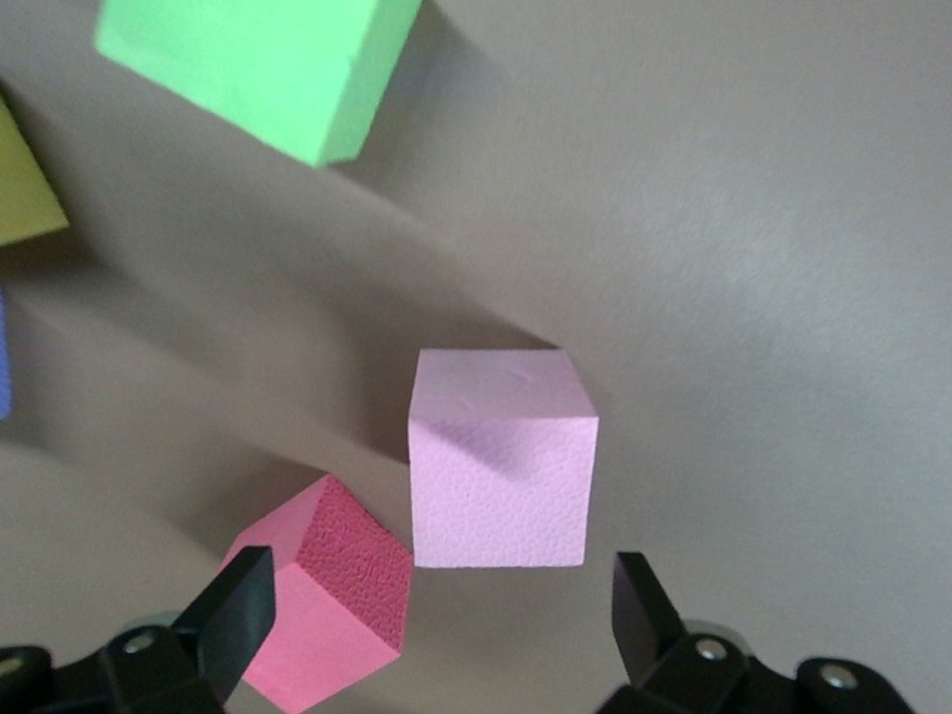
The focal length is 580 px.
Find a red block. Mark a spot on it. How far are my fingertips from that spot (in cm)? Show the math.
Where the fingertips would meet: at (444, 581), depth ≈ 16.4 cm
Red block: at (320, 610), depth ≈ 21.7 cm
Forward = object depth - fingertip depth = 21.7 - 16.4 = 5.3 cm
Right of the fingertips ≈ -5.0 cm
Down from the fingertips ≈ 3.1 cm
Straight-line distance = √(forward² + right² + down²) = √(5.3² + (-5.0)² + 3.1²) = 7.9 cm
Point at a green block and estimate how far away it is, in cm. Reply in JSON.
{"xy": [255, 67], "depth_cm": 14.6}
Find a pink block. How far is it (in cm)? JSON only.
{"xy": [505, 460], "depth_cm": 18.6}
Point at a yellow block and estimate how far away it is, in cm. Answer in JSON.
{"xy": [23, 188], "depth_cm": 20.1}
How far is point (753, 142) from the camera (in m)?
0.21
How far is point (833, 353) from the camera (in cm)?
24.3
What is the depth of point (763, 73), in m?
0.20
